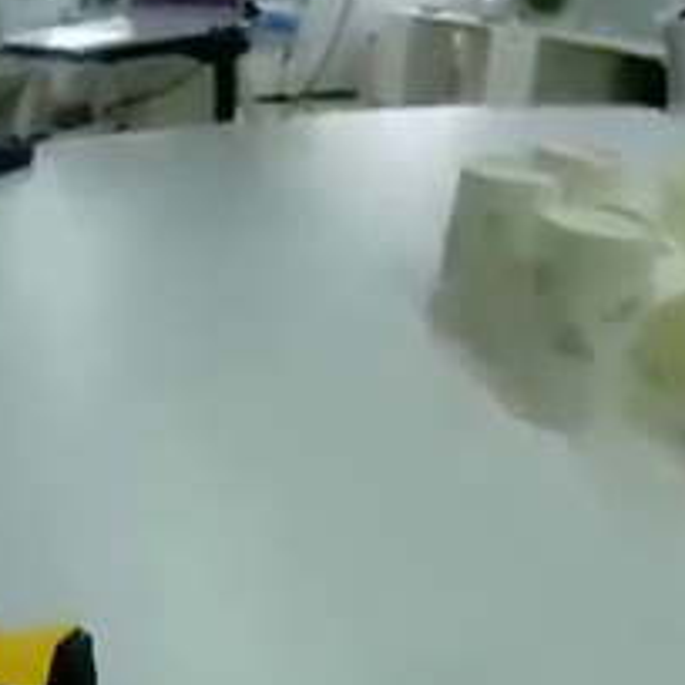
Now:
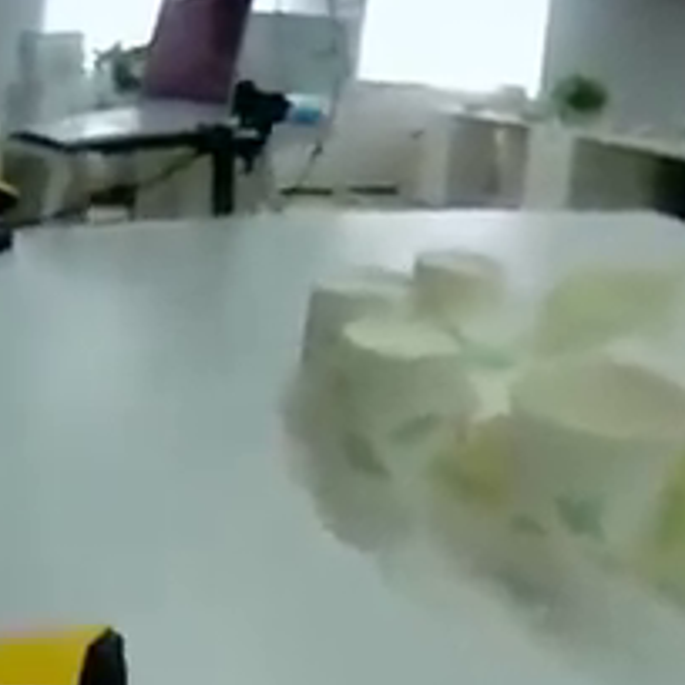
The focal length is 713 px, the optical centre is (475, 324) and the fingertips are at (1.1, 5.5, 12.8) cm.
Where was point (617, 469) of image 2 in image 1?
out of view
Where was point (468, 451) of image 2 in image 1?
[651, 333]
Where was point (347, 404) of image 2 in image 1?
[550, 288]
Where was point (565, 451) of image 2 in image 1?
out of view
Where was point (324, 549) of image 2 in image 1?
[493, 437]
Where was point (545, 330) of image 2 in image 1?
[671, 217]
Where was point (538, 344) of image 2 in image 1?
[675, 230]
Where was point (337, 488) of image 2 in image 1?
[528, 375]
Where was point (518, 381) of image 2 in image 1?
out of view
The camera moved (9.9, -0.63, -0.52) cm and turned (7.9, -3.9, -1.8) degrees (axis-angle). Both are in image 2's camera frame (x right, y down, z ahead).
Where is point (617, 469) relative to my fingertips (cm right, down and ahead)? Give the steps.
In image 1: out of view, so can't triangulate
Depth ≈ 23.7 cm
Right of the camera ≈ 4.8 cm
Down from the camera ≈ 5.0 cm
From the fingertips = (right, down, depth) - fingertips = (4.8, 5.0, 23.7) - (1.1, 5.5, 12.8) = (3.7, -0.5, 10.9) cm
Would the fingertips close on that exact spot? no
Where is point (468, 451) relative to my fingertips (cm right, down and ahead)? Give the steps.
In image 1: (651, 333)
Lens distortion: small
Without the rotation = (651, 333) rotated by (-7.9, 3.9, 1.8) degrees = (704, 440)
Shift in x = 704 - 468 = 236 px
Pixels from centre = 704 - 475 = 229 px
Depth = (focal length * move right - pixels from centre * move ahead) / shift = (713 * 9.9 - 229 * (-0.52)) / 236 = (7058.7 - (-119.08)) / 236 = 7177.78 / 236 = 30.4 cm
Right of the camera = (x - centre x) * depth / focal length = (468 - 475) * 30.4 / 713 = -0.3 cm
Down from the camera = (y - centre y) * depth / focal length = (451 - 324) * 30.4 / 713 = 5.4 cm
From the fingertips = (right, down, depth) - fingertips = (-0.3, 5.4, 30.4) - (1.1, 5.5, 12.8) = (-1.4, -0.1, 17.6) cm
Would the fingertips close on that exact spot? no
